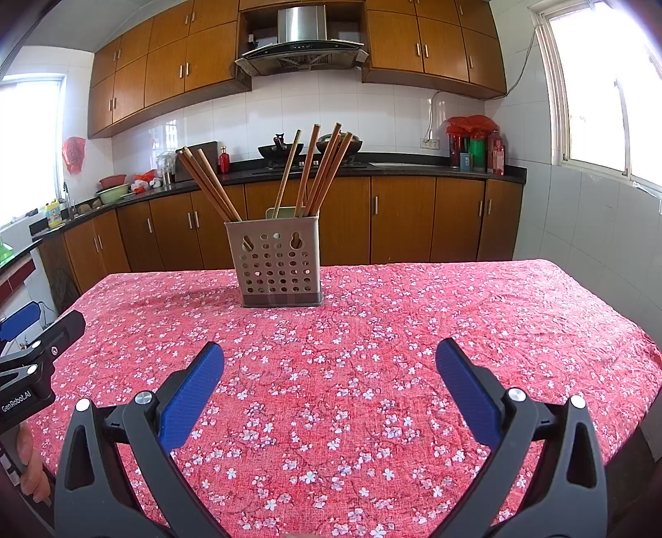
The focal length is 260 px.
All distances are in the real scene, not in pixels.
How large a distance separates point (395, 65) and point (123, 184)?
8.241ft

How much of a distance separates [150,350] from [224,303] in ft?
0.498

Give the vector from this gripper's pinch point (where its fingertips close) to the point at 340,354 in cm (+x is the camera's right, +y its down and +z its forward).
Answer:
(1.1, 6.6, 16.6)

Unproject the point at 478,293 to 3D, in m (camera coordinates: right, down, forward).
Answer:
(0.269, 0.043, 0.407)

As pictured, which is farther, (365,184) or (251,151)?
(251,151)

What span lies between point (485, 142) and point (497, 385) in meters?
2.135

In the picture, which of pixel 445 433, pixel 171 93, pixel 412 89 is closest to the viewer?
pixel 445 433

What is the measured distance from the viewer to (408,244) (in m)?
1.590

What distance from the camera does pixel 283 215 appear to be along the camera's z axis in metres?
0.385

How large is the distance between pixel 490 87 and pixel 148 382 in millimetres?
2315

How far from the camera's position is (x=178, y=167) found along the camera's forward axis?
178.0cm

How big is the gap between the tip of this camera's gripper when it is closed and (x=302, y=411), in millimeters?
140

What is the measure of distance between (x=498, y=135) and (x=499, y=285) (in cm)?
174.2

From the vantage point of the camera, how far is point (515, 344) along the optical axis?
0.273 metres

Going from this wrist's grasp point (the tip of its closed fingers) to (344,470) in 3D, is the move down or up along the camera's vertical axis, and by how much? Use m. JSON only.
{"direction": "down", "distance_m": 0.129}

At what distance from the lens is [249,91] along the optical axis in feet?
5.318

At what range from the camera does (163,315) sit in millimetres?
362

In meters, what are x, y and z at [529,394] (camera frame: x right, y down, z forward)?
(0.223, 0.139, 0.195)

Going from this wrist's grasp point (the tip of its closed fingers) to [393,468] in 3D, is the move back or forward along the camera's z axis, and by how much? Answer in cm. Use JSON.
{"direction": "forward", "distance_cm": 3.1}

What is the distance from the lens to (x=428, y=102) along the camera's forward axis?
5.477 feet

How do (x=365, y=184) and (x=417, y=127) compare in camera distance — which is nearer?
(x=365, y=184)

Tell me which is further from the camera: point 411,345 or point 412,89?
point 412,89

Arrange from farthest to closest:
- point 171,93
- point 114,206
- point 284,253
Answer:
point 114,206
point 171,93
point 284,253

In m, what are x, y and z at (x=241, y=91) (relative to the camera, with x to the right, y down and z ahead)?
(-0.712, -1.418, 1.589)

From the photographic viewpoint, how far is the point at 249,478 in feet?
0.497

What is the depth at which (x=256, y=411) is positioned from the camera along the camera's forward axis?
21.8 cm

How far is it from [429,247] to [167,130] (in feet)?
7.858
